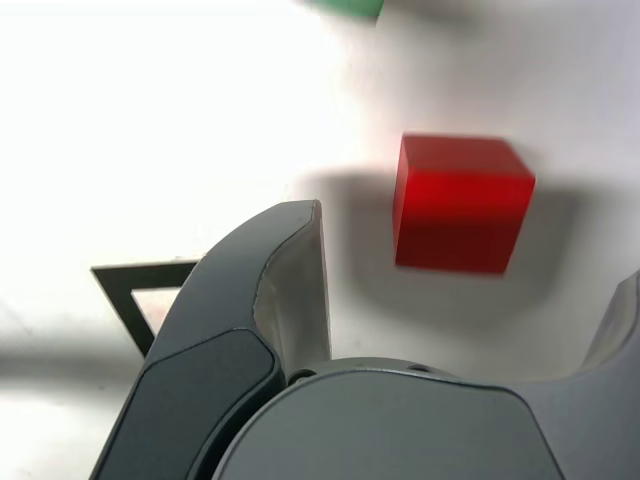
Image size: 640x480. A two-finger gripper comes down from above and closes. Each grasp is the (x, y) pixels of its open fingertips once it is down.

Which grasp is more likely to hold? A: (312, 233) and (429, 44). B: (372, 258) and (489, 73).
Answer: B

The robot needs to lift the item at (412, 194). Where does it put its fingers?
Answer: [[371, 236], [522, 104]]

